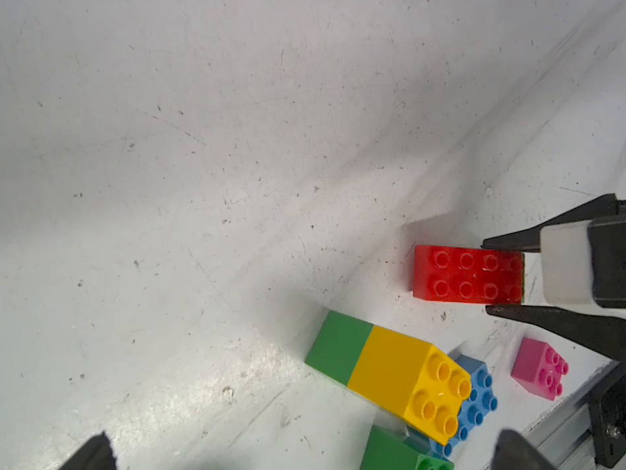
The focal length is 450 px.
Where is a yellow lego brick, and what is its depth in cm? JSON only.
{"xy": [407, 377], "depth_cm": 19.2}
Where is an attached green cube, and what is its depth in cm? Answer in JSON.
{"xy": [345, 333], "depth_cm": 23.5}
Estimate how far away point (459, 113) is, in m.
0.319
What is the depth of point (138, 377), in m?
0.203
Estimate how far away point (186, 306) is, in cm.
21.5
